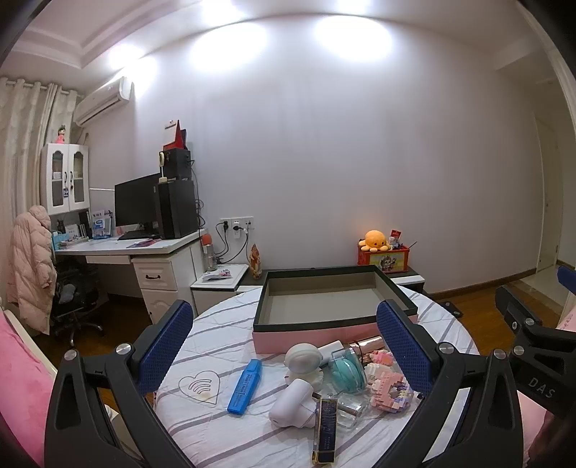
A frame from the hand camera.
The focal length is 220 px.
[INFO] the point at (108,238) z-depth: 158.7 cm
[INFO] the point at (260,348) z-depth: 32.7 cm
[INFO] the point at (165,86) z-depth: 138.0 cm
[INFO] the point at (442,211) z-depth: 141.1 cm
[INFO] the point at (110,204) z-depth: 166.2 cm
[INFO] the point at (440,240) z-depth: 145.6 cm
